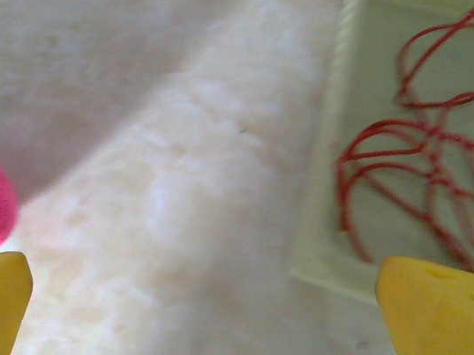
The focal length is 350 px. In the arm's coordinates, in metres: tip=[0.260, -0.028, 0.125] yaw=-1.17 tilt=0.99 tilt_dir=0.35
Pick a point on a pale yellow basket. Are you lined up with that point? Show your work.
Pale yellow basket: at (321, 223)
Spot straight below the gripper: (187, 310)
Gap right in the picture ≈ 0.048 m
Gap up in the picture ≈ 0.025 m
Picture right, in the arm's axes = (cos(yaw), sin(yaw)) = (cos(-1.17), sin(-1.17)) = (0.390, -0.921)
Picture up, in the arm's axes = (-sin(yaw), cos(yaw)) = (0.921, 0.390)
Move = gap right × picture right + gap up × picture up = 0.048 × (0.390, -0.921) + 0.025 × (0.921, 0.390) = (0.042, -0.034) m
New position = tip + move = (0.260, -0.028) + (0.042, -0.034) = (0.302, -0.062) m
Distance to move = √(0.042² + (-0.034)²) = 0.054 m
Lined up (within 0.02 m)? 0.054 ≥ 0.02, so no
